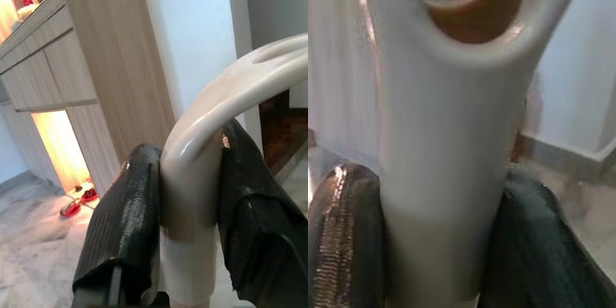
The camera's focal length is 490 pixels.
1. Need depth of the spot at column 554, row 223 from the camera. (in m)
0.080
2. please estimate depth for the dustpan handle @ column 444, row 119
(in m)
0.066
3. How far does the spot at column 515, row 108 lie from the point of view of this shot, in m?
0.075
